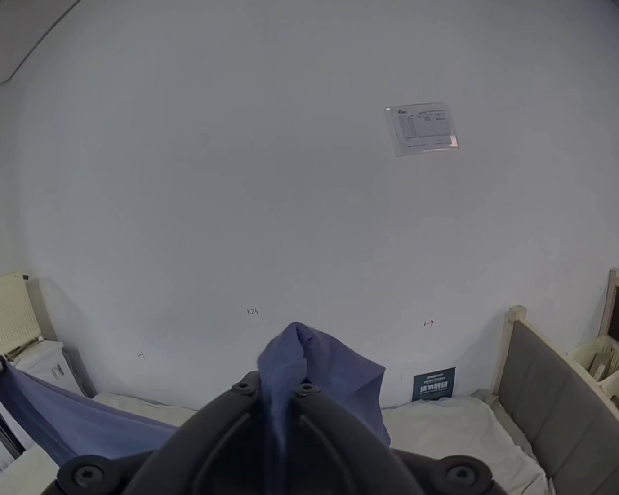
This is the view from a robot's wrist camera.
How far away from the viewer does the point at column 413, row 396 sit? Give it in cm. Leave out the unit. 85.6
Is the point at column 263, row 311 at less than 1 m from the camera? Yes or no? yes
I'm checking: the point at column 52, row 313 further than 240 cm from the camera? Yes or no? no
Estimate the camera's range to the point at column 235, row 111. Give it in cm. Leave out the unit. 75.6
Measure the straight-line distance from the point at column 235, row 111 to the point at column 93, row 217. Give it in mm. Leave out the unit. 801
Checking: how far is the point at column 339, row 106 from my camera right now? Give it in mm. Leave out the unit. 728
